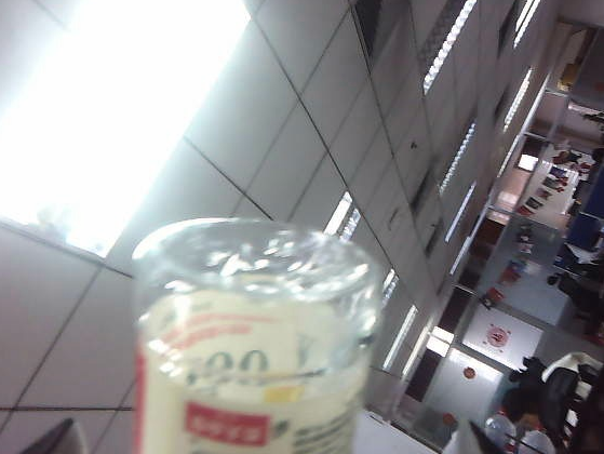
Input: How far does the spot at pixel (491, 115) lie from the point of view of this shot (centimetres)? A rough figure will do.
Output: 534 centimetres
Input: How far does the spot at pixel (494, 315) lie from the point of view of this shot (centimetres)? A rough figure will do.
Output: 637 centimetres
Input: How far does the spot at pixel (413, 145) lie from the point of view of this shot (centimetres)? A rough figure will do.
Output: 397 centimetres
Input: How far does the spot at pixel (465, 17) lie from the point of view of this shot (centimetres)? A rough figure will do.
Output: 372 centimetres
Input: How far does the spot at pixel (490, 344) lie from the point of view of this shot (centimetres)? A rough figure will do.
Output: 632 centimetres
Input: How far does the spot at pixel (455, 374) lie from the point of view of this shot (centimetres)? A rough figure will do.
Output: 648 centimetres
